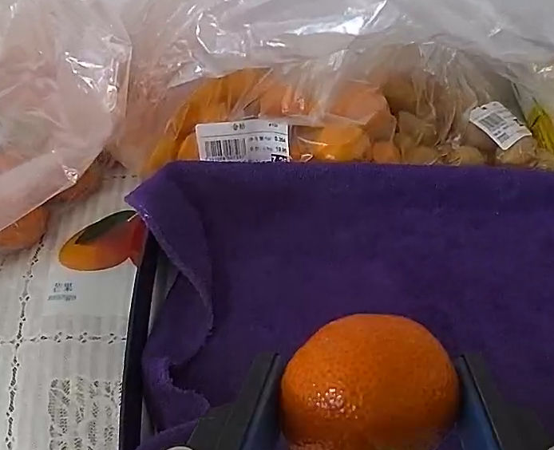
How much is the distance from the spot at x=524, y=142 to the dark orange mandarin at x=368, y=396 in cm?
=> 25.1 cm
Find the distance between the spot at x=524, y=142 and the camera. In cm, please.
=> 28.2 cm
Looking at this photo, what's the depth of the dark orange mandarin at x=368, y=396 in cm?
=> 9.3 cm
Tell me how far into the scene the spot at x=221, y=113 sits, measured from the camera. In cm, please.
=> 27.0 cm
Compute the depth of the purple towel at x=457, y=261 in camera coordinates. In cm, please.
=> 26.4 cm
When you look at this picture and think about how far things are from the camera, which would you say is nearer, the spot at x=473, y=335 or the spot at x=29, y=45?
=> the spot at x=29, y=45
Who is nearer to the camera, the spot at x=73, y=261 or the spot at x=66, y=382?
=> the spot at x=66, y=382
